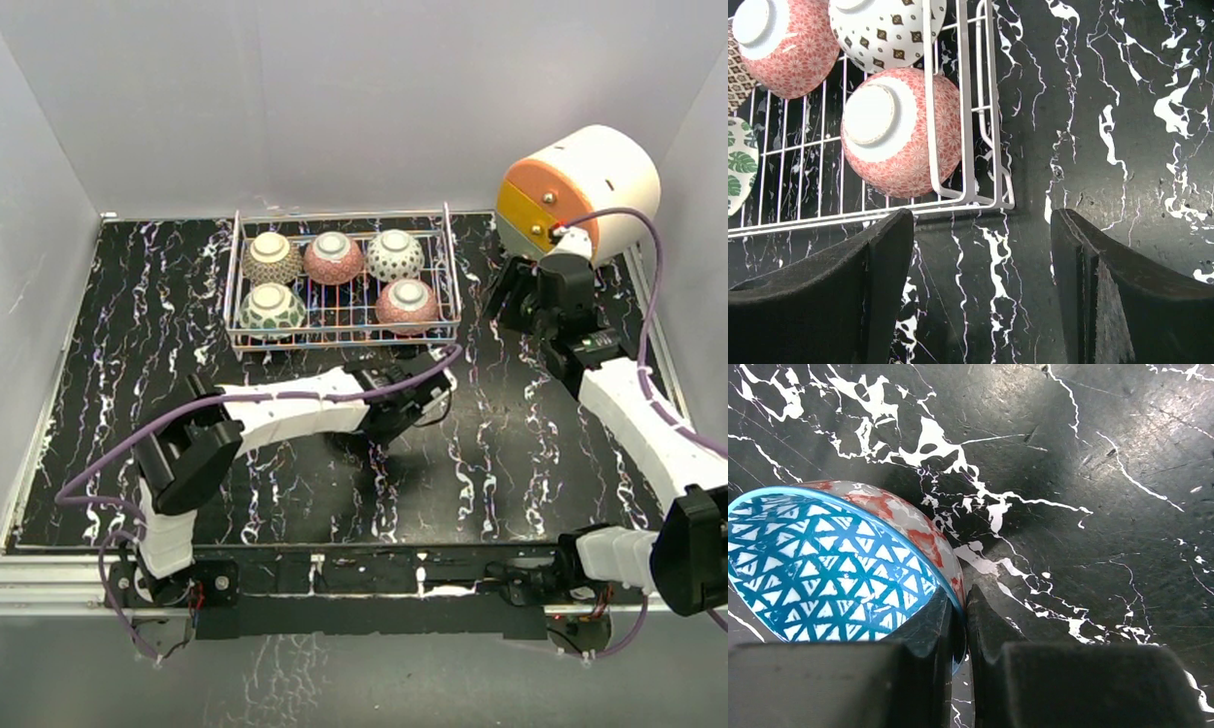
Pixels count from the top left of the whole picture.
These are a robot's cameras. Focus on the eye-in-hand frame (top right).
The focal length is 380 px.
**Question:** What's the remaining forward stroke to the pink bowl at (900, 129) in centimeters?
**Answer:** 12.6 centimetres

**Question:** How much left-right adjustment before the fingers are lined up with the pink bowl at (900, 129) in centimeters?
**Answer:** left by 6.6 centimetres

